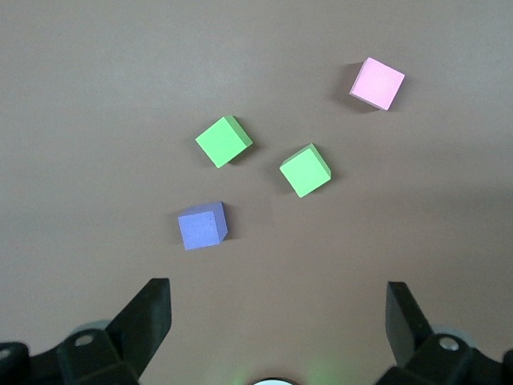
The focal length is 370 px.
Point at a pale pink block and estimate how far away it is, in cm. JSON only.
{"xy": [378, 82], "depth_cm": 56.3}
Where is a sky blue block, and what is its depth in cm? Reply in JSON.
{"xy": [203, 226], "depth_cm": 61.3}
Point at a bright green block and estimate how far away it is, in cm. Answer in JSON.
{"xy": [306, 171], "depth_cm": 58.6}
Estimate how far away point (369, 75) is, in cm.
56.2
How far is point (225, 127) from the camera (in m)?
0.581
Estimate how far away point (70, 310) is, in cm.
70.4
